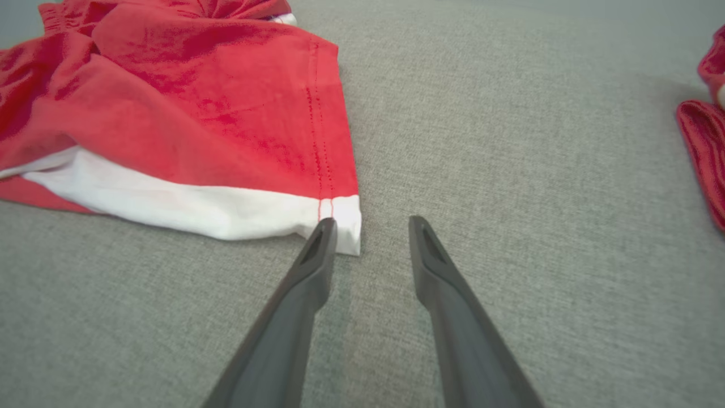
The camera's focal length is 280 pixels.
Which is at a greater distance from the camera, the spot at <188, 241> or the spot at <156, 93>?

spot at <156, 93>

I'd like to know the distance between the spot at <280, 16> and the spot at <516, 190>. (Unit: centimeters)

21

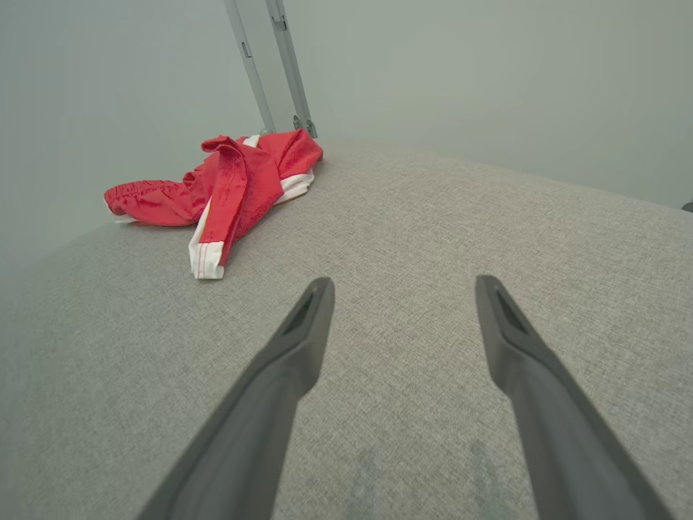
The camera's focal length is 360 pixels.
Which is at a greater distance from the camera, the spot at <131, 484> or the garment seen at <227, 180>?

garment seen at <227, 180>

I'd like to know the distance between the garment seen at <227, 180> and the spot at <580, 130>. (Unit: centimeters)

50

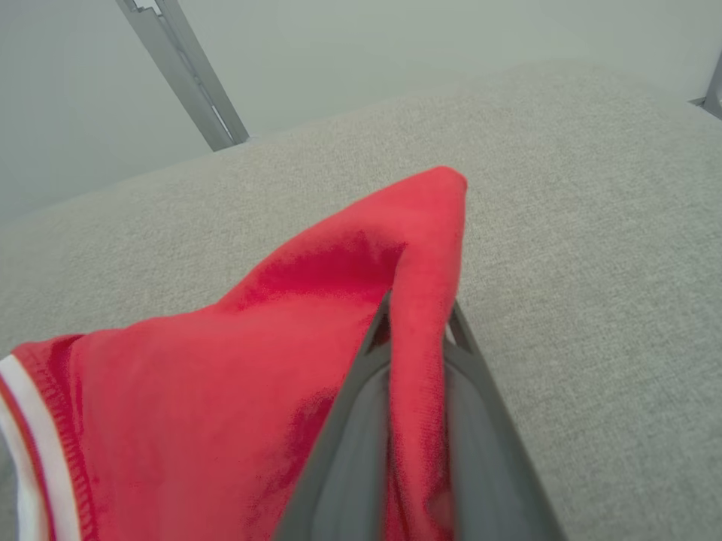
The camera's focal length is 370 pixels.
Which is at a greater distance from the camera, the spot at <67, 420> or the spot at <696, 405>?

spot at <67, 420>

I'd like to know the distance between the spot at <326, 85> and the spot at <67, 420>. (Unit: centimeters)

55

